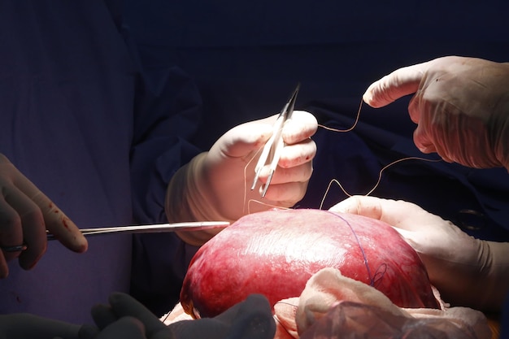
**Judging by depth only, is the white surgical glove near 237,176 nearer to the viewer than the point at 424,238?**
No

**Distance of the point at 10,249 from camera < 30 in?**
Yes

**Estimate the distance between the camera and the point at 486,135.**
23.7 in

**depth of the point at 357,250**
22.9 in

